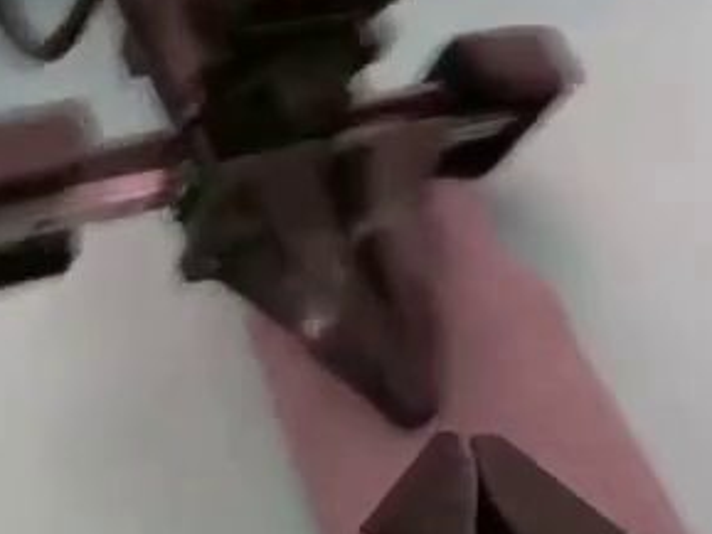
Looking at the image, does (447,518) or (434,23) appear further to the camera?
(434,23)

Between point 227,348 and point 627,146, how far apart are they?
20.2 cm

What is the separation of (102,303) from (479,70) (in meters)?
0.218

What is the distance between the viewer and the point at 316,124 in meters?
0.245

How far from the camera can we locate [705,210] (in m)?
0.327

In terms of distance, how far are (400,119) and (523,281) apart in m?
0.099

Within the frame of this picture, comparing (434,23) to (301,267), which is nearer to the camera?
(301,267)

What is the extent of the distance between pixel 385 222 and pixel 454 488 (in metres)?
0.186

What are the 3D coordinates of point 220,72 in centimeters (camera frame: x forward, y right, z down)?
(23.7, -3.9, -5.6)

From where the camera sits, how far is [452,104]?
0.895 feet

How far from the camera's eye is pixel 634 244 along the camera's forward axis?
32.5cm

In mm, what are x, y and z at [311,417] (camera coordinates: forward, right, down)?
(288, -16, 55)

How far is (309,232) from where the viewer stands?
0.252 meters

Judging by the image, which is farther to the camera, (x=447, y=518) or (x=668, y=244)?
(x=668, y=244)

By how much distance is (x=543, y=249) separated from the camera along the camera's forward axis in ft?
1.103

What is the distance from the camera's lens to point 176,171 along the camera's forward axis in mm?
251

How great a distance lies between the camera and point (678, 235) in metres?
0.322

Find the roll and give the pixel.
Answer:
(580, 454)
